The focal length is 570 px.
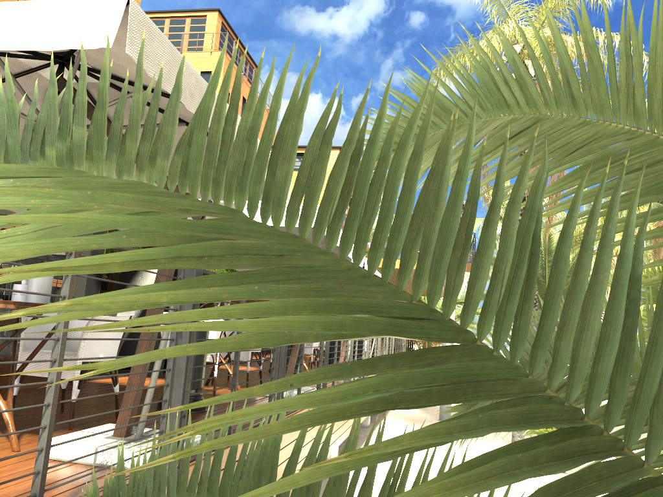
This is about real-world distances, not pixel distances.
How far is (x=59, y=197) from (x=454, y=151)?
1.30m

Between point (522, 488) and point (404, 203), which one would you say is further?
point (522, 488)

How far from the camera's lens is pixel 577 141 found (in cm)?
129

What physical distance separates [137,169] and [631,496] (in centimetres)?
63

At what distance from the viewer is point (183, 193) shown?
0.70 metres

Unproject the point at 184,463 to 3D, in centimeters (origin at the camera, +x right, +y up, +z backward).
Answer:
(-35, -53, -135)

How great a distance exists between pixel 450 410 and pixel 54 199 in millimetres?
2301

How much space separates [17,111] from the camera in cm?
90

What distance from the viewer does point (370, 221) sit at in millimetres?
620

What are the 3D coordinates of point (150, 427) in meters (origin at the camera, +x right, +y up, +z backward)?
(-1.21, -1.27, -3.83)

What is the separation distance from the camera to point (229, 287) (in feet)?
1.41

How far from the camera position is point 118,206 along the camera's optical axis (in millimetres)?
565

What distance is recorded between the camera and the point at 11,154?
33.1 inches

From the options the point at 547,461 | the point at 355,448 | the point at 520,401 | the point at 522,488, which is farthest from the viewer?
the point at 522,488

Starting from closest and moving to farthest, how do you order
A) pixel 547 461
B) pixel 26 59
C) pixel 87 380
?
pixel 547 461
pixel 26 59
pixel 87 380

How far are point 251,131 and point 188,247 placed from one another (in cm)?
28

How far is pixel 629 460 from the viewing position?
43 centimetres

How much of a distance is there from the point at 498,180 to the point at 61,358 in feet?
5.64

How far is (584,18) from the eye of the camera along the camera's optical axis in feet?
4.20

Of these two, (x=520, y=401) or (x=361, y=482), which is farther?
(x=361, y=482)

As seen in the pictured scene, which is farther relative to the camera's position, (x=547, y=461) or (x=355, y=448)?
(x=355, y=448)

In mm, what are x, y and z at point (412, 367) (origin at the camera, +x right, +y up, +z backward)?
(60, -97, -426)

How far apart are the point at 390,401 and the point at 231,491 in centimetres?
95
